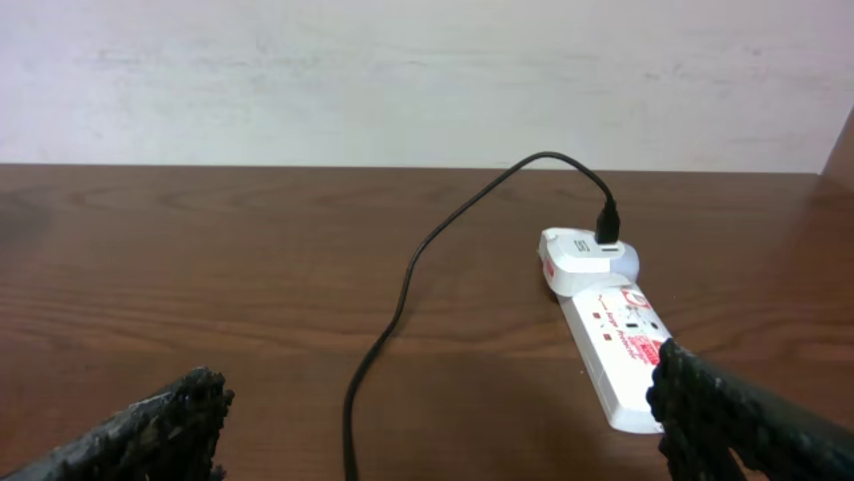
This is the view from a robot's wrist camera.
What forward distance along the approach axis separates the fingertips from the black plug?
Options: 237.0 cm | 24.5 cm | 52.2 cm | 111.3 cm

24.5 cm

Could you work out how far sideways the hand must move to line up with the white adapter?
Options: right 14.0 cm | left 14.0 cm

right 14.0 cm

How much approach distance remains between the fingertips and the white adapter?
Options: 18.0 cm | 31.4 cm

18.0 cm

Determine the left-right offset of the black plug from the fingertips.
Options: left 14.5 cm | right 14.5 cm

right 14.5 cm

